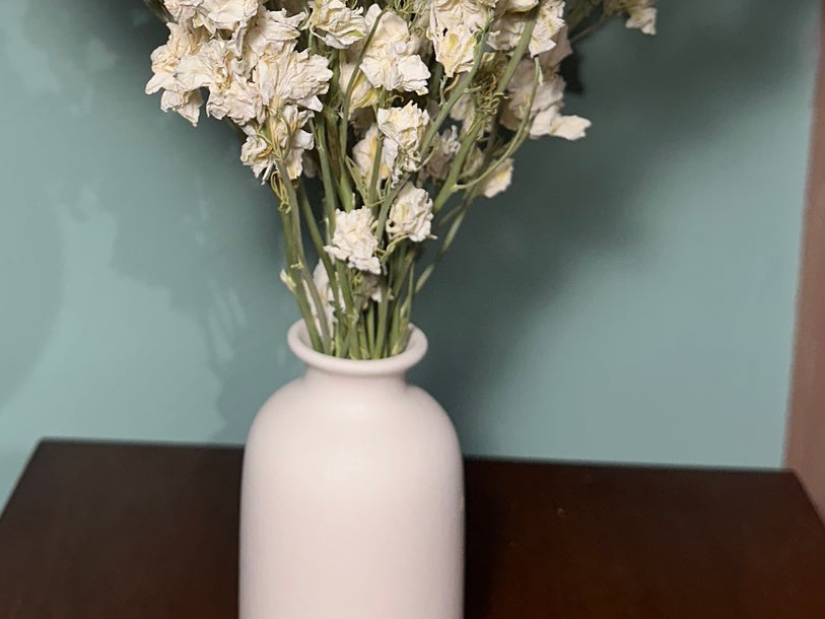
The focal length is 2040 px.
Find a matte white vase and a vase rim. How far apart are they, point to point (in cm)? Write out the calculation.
Matte white vase: at (353, 571), depth: about 92.9 cm
Vase rim: at (357, 366), depth: about 93.1 cm
Gap in the image plane: about 9.3 cm
Depth gap = 93.1 - 92.9 = 0.2 cm
Total distance = sqrt(gap in the image plane^2 + depth gap^2) = sqrt(9.3^2 + 0.2^2) = 9.3 cm
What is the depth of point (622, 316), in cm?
124.5
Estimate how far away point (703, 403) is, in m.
1.256
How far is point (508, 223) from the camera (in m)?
1.227
